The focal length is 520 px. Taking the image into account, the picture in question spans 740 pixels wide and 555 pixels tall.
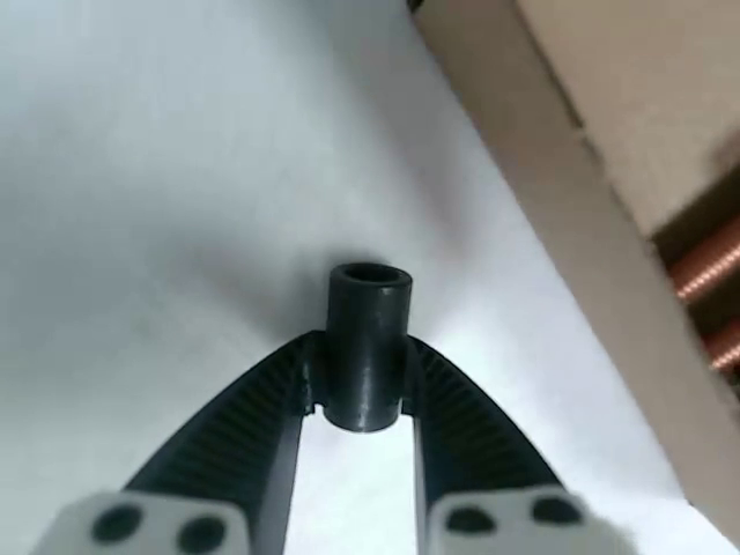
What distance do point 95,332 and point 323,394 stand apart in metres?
0.054

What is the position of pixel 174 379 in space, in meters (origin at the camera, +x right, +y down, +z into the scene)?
(-0.049, 0.024, 0.125)

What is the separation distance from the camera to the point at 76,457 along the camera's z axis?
0.128m

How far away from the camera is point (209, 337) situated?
0.401 ft

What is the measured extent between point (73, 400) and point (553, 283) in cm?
11.8

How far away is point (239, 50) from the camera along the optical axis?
0.106m

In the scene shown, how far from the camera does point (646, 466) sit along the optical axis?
0.141 metres

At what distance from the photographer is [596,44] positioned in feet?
0.355

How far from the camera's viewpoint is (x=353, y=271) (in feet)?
0.383

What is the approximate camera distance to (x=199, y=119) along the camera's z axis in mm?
109

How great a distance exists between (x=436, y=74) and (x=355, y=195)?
0.031 meters

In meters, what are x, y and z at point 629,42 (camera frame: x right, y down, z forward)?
(0.052, -0.049, 0.109)

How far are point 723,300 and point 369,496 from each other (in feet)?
0.324

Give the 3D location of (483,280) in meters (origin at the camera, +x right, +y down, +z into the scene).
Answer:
(0.025, 0.001, 0.123)

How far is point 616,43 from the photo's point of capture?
0.108 m

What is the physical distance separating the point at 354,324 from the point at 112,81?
2.74 inches

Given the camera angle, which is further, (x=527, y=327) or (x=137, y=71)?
(x=527, y=327)

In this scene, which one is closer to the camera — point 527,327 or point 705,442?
point 705,442

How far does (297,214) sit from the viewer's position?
11.6 cm

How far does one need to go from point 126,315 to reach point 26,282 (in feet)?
0.073
